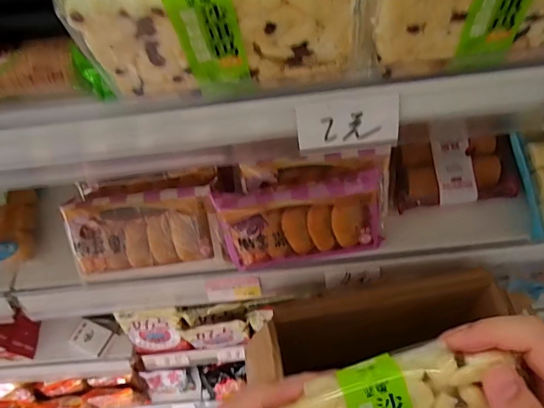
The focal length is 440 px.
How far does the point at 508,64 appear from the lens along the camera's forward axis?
0.277 metres

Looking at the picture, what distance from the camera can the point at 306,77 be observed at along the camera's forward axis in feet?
0.936

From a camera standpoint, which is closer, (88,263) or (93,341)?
(88,263)

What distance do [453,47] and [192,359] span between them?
83.6 centimetres

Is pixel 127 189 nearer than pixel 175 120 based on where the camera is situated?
No

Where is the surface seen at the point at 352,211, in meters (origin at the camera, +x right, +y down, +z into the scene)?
(0.093, 0.009, 0.504)

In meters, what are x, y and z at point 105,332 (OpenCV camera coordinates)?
(-0.342, 0.266, 0.923)

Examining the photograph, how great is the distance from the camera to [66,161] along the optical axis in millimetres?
330

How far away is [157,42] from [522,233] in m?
0.457

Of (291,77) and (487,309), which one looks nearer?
(291,77)

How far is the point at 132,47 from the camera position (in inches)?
10.16

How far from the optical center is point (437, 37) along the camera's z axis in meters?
0.254

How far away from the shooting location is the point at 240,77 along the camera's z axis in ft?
0.932

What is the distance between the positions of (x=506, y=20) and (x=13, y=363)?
100.8 centimetres

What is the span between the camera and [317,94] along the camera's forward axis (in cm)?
29.1

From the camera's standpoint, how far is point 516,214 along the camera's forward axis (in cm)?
51.5

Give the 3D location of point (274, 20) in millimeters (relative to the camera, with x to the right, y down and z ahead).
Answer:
(2, -101, 247)

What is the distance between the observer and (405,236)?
0.537 metres

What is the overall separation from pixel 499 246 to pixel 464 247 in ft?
0.133

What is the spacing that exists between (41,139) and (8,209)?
33.4 centimetres

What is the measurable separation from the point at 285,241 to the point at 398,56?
0.300 metres

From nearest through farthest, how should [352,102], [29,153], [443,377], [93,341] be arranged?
[443,377], [352,102], [29,153], [93,341]

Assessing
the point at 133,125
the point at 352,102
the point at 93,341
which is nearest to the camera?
the point at 133,125
